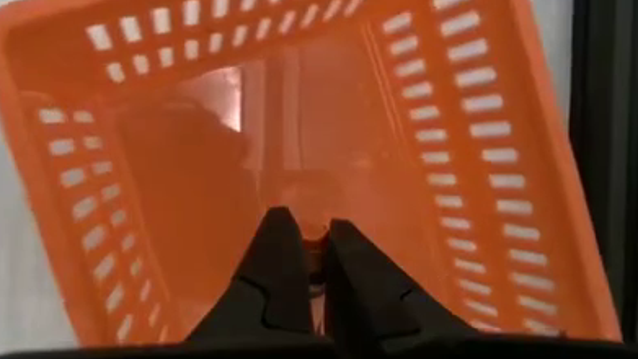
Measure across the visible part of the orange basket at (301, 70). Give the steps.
Actual size: about 11.3 cm
Edges: (43, 239), (555, 108)
Size in the image = sqrt((555 - 43)^2 + (239 - 108)^2) = 528 px
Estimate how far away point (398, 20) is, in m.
0.15
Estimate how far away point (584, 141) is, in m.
0.18
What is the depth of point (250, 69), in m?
0.15
